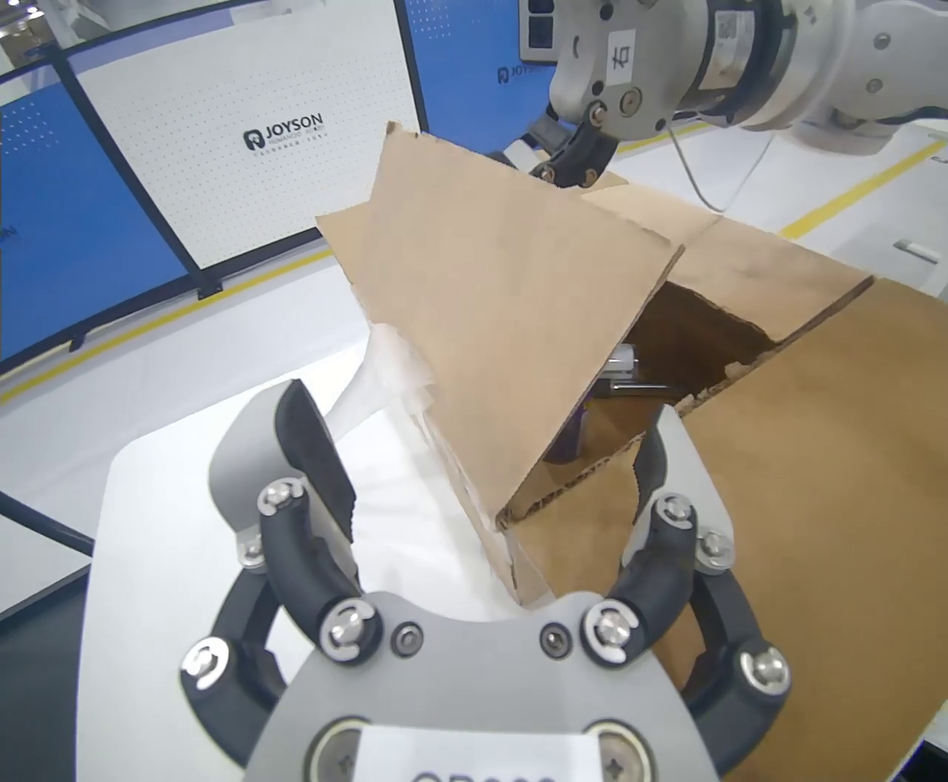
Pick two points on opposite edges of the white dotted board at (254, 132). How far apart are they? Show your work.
True span ≈ 144.2 cm
Edge pixels: (135, 172), (409, 81)
Span in pixels = √((409 - 135)² + (172 - 81)²) = 289 px
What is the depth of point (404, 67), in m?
1.831
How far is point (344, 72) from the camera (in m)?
1.713
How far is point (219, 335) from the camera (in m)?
1.693
